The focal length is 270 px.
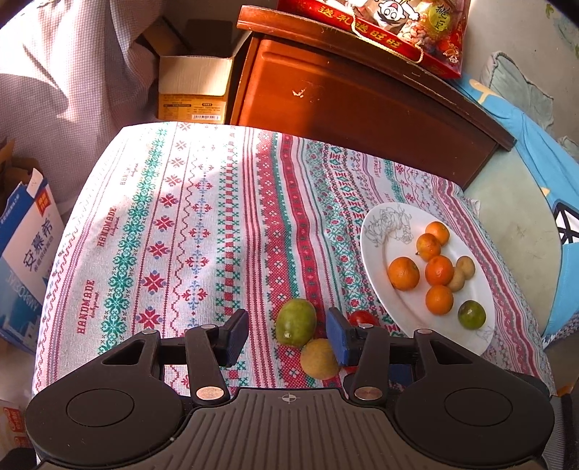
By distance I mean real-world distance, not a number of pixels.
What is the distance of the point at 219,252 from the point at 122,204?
0.334ft

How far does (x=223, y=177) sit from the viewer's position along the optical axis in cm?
26.5

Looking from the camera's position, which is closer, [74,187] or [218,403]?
[218,403]

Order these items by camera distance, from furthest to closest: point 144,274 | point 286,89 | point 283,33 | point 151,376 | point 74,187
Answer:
point 74,187 > point 286,89 > point 283,33 > point 144,274 > point 151,376

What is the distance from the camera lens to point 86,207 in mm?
190

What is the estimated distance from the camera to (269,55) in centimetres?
25.7

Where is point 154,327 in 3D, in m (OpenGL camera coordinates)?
(-0.090, -0.051, -0.158)

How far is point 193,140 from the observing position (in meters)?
0.276

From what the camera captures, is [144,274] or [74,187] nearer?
[144,274]

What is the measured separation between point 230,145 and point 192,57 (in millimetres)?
219

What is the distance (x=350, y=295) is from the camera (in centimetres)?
22.7

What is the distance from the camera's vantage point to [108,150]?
0.785 feet

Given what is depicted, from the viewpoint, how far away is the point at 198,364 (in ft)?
0.238

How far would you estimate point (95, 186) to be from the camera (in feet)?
0.676

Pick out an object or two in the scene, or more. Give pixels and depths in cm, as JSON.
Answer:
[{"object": "tabletop", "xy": [203, 224], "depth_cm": 22.3}, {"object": "green fruit", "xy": [296, 323], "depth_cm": 17.1}, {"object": "brownish fruit", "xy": [319, 359], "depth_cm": 16.1}]

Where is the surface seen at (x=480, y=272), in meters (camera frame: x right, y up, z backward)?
(0.252, -0.030, -0.293)

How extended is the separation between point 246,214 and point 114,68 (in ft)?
1.072

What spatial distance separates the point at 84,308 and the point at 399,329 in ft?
0.818
